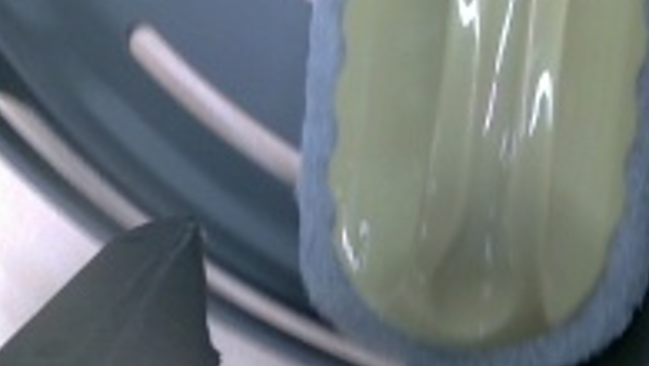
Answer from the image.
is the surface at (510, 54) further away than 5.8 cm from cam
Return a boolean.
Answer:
True
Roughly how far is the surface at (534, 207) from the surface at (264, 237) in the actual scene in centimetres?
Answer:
7.5 cm.
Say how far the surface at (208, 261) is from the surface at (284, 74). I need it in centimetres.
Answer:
5.2 cm.
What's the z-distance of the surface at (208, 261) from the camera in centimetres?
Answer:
19.0 cm.
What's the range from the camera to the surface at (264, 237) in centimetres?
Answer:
18.8 cm.
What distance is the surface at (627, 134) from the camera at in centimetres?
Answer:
14.1 cm.
